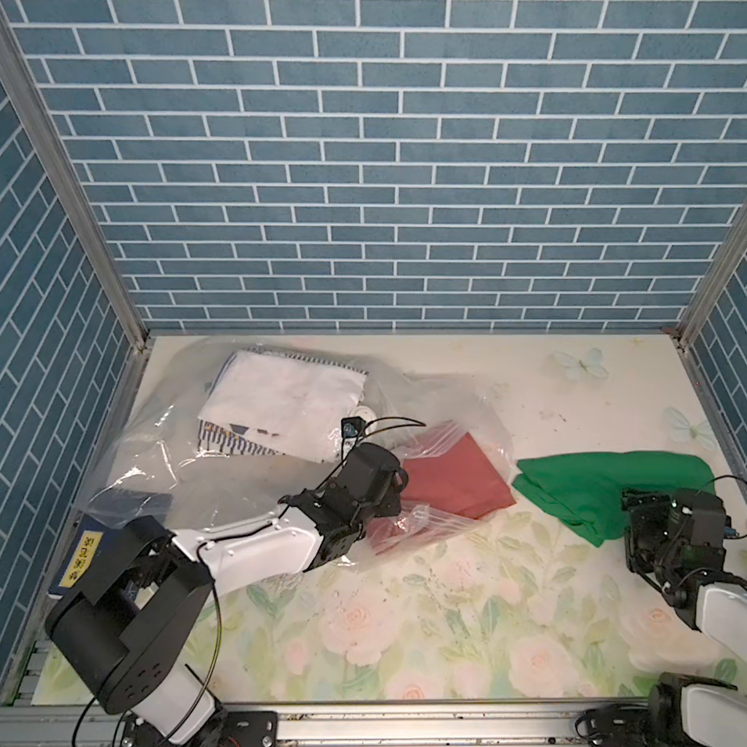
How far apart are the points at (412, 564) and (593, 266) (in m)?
0.672
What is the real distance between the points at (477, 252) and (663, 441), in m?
0.499
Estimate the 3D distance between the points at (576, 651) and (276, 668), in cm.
42.9
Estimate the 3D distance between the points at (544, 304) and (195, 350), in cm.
73.7
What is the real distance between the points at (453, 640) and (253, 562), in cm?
42.1
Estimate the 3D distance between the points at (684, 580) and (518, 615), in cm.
26.7
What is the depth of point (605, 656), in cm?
82.7
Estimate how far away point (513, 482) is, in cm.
99.8
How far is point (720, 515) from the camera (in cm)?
69.0
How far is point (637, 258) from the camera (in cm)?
112.7
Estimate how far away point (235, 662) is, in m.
0.818
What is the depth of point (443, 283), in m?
1.166
